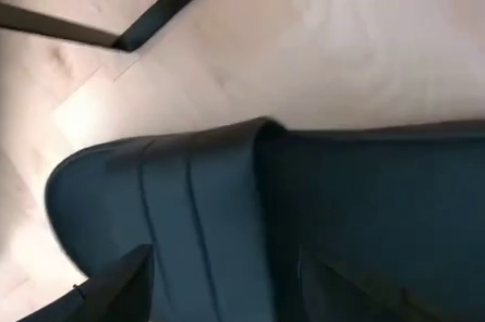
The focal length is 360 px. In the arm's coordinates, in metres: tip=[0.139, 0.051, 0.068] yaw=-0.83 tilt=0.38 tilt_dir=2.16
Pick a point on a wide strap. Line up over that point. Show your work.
Wide strap: at (183, 192)
Where the gripper would land: (245, 227)
Offset right in the picture ≈ -0.026 m
Offset up in the picture ≈ 0.010 m
Picture right, in the arm's axes = (cos(yaw), sin(yaw)) = (cos(-0.83), sin(-0.83)) = (0.675, -0.738)
Picture up, in the arm's axes = (-sin(yaw), cos(yaw)) = (0.738, 0.675)
Move = offset right * picture right + offset up * picture up = -0.026 * (0.675, -0.738) + 0.010 * (0.738, 0.675) = (-0.010, 0.026) m
Goal = tip + move = (0.139, 0.051) + (-0.010, 0.026) = (0.129, 0.077) m
Length of the move = sqrt((-0.010)^2 + 0.026^2) = 0.028 m
Lined up to begin with (within 0.02 m)? 0.028 >= 0.02, so no
